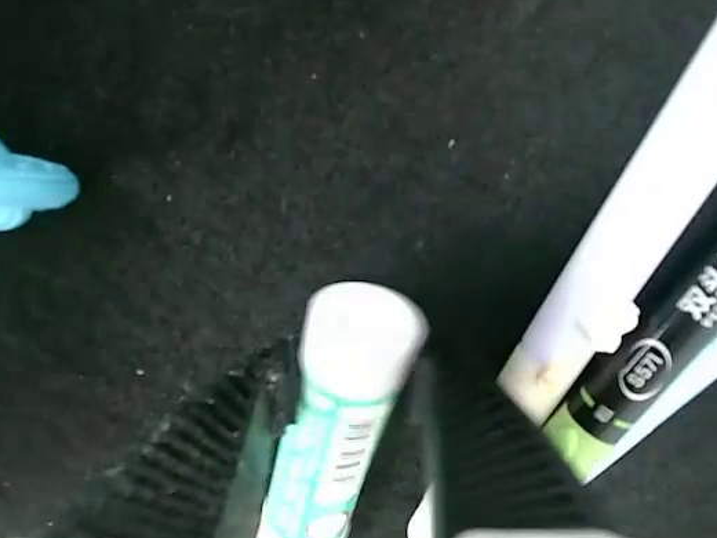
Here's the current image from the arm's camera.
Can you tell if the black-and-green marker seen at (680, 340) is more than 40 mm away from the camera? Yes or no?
Yes.
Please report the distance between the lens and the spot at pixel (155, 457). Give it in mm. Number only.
96
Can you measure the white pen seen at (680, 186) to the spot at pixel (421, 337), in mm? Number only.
52
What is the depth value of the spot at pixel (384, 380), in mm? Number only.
120
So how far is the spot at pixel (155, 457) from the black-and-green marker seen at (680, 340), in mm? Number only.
88
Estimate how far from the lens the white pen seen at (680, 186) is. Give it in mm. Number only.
98
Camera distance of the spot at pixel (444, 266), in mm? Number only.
119
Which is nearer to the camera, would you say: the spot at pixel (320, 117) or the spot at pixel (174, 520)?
spot at pixel (174, 520)
